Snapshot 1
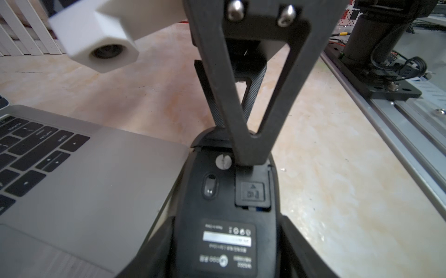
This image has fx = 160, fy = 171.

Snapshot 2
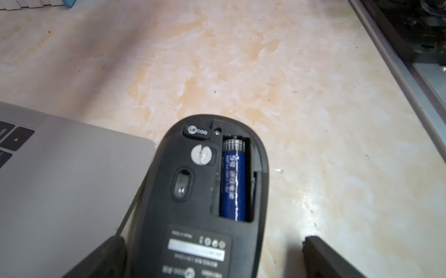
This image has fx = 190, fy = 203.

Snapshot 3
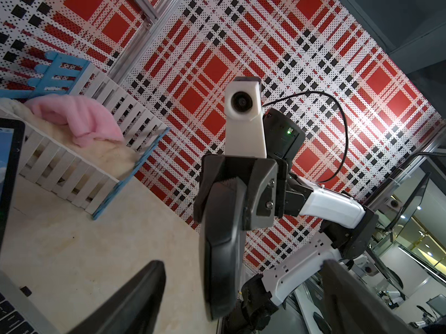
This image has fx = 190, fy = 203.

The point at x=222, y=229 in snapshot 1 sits 7.4 cm from the camera.
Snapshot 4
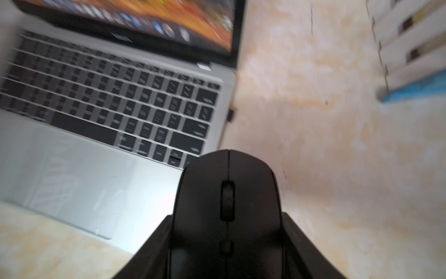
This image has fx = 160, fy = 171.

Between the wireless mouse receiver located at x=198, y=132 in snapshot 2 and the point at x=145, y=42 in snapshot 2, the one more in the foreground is the wireless mouse receiver located at x=198, y=132 in snapshot 2.
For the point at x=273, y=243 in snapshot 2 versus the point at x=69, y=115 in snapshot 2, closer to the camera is the point at x=273, y=243 in snapshot 2.
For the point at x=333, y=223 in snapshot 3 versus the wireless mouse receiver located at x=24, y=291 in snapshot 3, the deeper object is the point at x=333, y=223 in snapshot 3.
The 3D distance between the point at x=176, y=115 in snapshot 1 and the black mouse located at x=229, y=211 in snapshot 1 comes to 12.8 cm.
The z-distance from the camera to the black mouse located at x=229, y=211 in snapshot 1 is 7.9 cm.
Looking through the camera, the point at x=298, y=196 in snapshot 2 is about 11.4 cm away.
